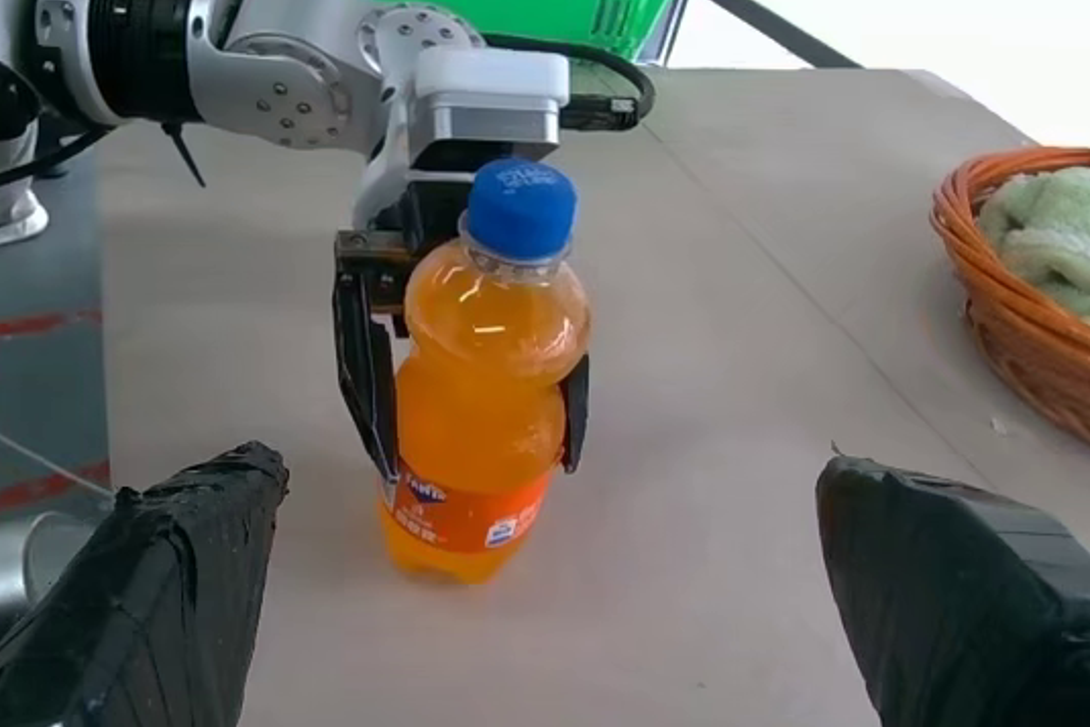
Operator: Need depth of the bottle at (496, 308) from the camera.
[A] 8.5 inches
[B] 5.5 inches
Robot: [A] 8.5 inches
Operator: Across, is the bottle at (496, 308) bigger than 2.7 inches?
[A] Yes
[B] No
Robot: [B] No
